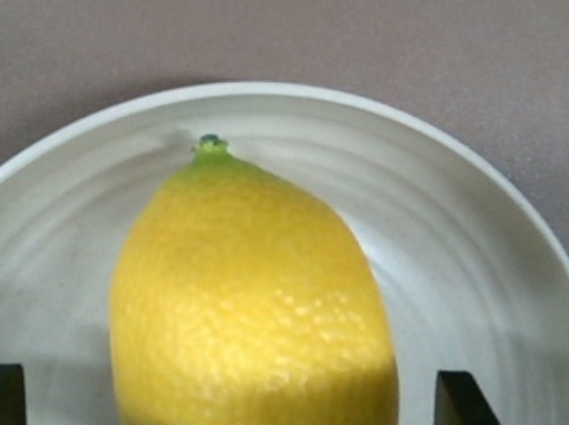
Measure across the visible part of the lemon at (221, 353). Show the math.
Physical span ~ 5.8 cm
Endpoints: (114, 377), (386, 317)
Span in the image = sqrt((386 - 114)**2 + (377 - 317)**2) = 279 px
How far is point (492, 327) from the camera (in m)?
0.196
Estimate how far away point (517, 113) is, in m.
0.207
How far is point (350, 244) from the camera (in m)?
0.152
